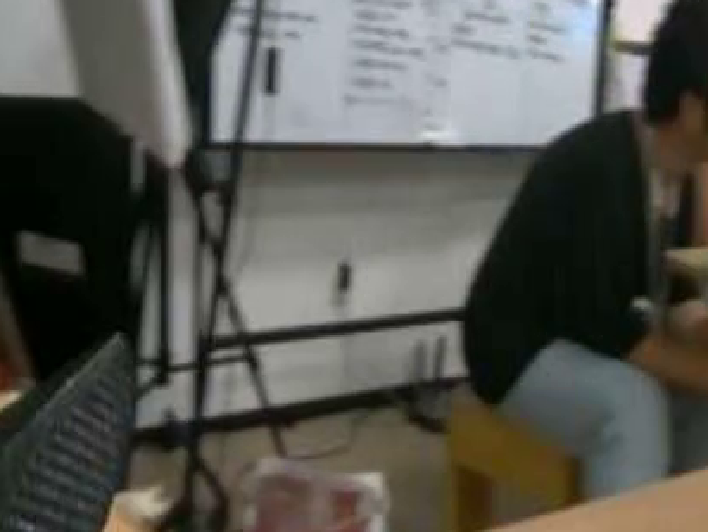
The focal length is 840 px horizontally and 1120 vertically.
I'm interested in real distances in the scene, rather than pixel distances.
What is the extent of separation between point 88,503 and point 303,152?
246.1cm

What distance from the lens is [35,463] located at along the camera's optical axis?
0.093 metres

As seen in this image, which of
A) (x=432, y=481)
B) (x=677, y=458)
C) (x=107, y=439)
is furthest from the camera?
(x=432, y=481)

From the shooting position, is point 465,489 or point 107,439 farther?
point 465,489

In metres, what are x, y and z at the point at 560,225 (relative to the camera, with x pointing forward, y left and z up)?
(1.776, -0.447, 0.065)

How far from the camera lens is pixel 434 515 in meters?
2.448

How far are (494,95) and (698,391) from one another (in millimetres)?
1279

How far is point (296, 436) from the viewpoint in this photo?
112.00 inches

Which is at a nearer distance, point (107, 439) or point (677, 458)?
point (107, 439)

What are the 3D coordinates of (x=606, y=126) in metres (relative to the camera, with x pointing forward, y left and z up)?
(1.760, -0.545, 0.223)

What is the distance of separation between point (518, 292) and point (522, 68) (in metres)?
1.114

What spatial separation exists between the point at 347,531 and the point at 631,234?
0.781 m

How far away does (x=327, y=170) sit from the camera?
2.737 meters

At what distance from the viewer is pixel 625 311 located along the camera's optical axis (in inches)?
68.45

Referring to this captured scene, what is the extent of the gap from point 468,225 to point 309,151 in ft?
2.342

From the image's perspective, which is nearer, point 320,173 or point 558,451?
point 558,451

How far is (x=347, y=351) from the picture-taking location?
114.85 inches

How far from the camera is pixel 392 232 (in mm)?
2873

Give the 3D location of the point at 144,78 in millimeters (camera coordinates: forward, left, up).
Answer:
(1125, 274, 186)

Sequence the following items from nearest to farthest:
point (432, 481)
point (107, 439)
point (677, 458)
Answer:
point (107, 439)
point (677, 458)
point (432, 481)

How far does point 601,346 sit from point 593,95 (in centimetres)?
138.0

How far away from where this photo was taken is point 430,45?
2648mm

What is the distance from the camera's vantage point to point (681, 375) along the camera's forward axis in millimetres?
1683
